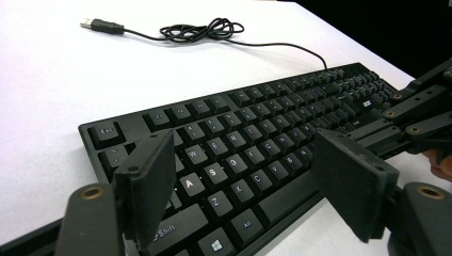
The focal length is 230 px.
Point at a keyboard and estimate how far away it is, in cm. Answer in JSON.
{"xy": [245, 191], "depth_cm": 15.8}
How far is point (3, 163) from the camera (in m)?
0.143
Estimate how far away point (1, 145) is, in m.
0.150
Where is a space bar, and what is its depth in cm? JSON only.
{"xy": [273, 208], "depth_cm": 15.7}
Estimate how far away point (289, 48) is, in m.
0.398
